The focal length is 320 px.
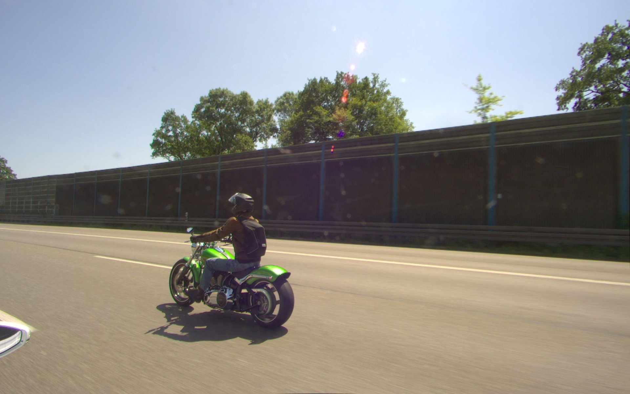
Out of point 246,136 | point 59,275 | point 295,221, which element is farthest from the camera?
point 246,136

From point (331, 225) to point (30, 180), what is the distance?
40.3 metres

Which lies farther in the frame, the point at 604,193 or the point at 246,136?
the point at 246,136

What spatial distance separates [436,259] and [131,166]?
26324 millimetres

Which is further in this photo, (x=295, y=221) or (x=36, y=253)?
(x=295, y=221)

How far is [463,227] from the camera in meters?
12.4

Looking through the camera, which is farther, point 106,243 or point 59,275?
point 106,243

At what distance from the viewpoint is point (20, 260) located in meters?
9.26

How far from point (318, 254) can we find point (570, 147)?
32.7 feet

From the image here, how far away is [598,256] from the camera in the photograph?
9968 mm

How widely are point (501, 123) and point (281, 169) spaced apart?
11.1 m

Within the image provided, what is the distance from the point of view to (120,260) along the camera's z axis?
9.13 meters

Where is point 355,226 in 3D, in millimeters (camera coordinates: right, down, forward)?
(1993, 1095, 15903)

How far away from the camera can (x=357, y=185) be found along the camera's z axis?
16198 mm

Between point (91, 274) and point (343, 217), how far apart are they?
11.4m

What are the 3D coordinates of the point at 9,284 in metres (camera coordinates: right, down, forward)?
(-5.95, 1.52, 6.26)

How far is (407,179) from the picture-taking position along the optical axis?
48.9 ft

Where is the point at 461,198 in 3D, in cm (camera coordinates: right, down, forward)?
(618, -20, 1362)

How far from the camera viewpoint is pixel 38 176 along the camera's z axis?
3652cm

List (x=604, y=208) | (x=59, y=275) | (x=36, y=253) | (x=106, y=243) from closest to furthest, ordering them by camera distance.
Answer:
(x=59, y=275) → (x=36, y=253) → (x=604, y=208) → (x=106, y=243)

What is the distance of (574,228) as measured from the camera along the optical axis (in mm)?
11622

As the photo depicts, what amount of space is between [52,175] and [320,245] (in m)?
36.1

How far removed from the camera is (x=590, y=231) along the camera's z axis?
10468mm
